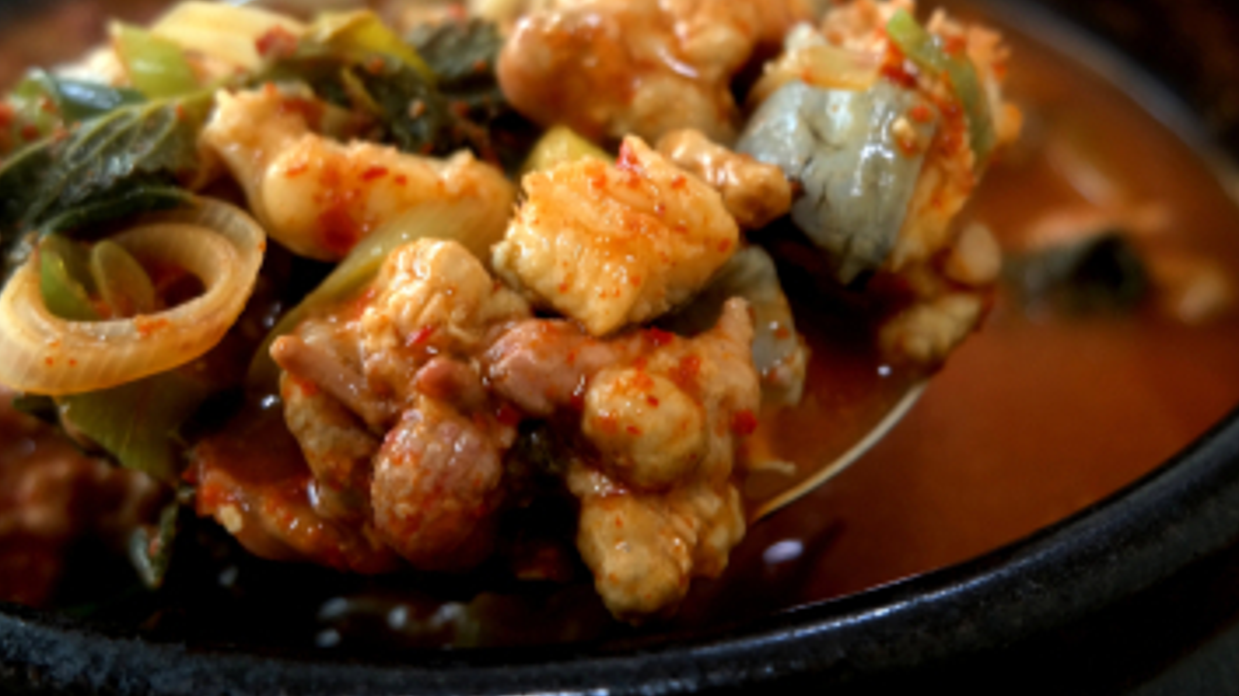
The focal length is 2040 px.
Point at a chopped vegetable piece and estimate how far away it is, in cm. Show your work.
Position in the image: (376, 253)
Edge pixels: (246, 375), (495, 204)
Apparent size = sqrt((495 - 246)**2 + (375 - 204)**2) = 302 px
Real size ~ 3.7 cm
Depth = focal length * real size / apparent size = 2040 * 3.7 / 302 = 25.0 cm
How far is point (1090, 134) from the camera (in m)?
0.39
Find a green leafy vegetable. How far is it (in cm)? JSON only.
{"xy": [75, 190], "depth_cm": 25.2}
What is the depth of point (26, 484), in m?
0.30
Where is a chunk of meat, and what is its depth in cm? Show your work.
Position in the image: (407, 407)
Edge pixels: (404, 246), (407, 561)
Apparent size = sqrt((407 - 404)**2 + (561 - 246)**2) = 315 px
Real size ~ 3.6 cm
Depth = focal length * real size / apparent size = 2040 * 3.6 / 315 = 23.3 cm
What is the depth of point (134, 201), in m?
0.25
